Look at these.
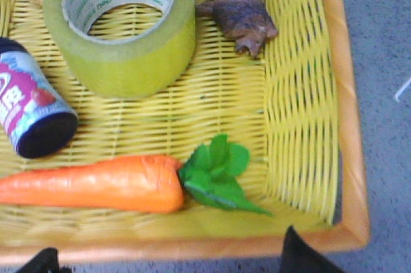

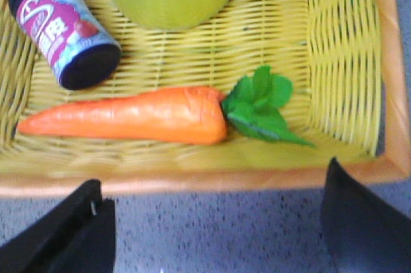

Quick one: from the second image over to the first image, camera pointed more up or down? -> Up.
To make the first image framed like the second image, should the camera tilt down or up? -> Down.
